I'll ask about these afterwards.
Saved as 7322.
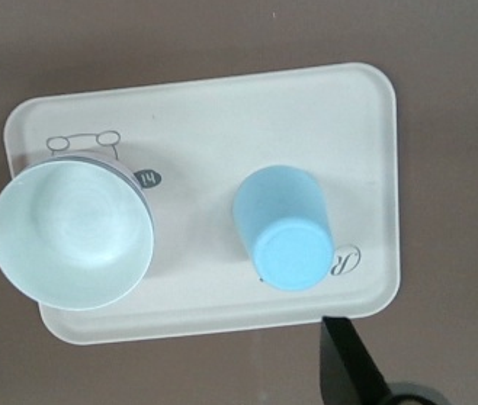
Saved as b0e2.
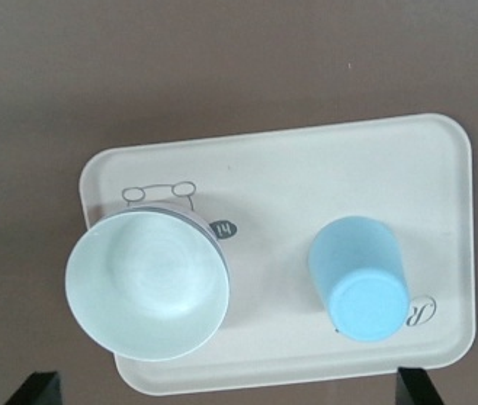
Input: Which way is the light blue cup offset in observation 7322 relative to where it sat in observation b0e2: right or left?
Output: Left.
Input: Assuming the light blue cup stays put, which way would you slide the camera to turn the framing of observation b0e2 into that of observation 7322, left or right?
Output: Right.
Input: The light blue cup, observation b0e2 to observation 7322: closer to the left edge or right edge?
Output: Left edge.
